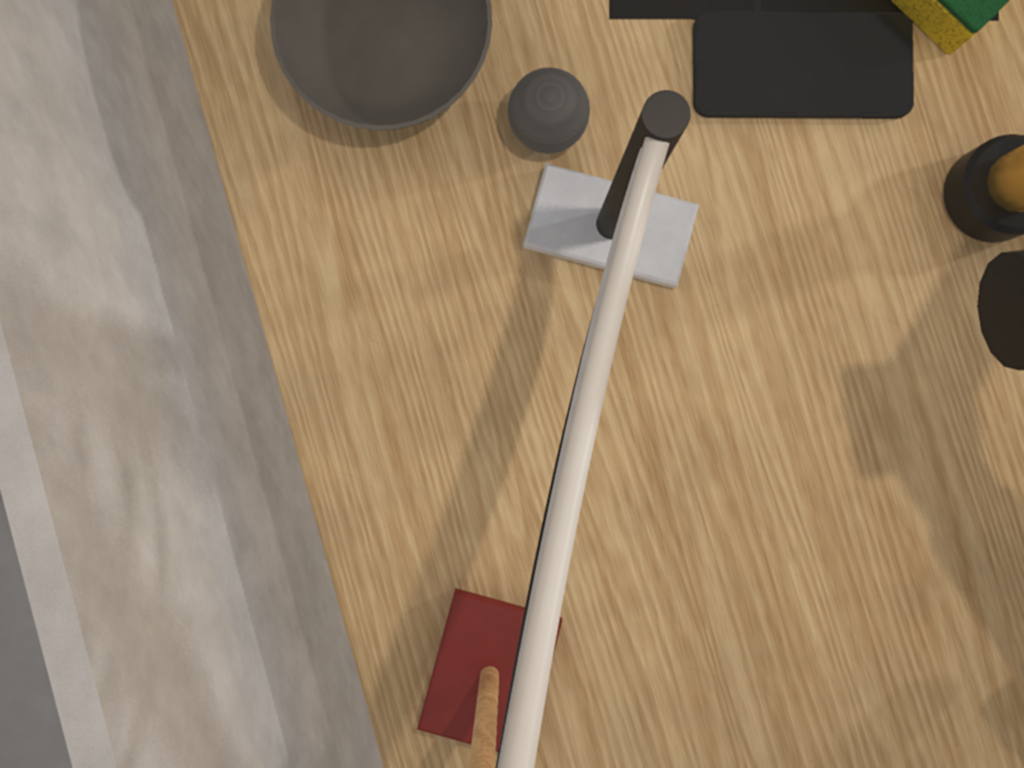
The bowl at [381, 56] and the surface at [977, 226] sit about 0.435 m from each other.
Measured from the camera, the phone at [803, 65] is 0.619 m away.
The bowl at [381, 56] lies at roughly 0.624 m from the camera.
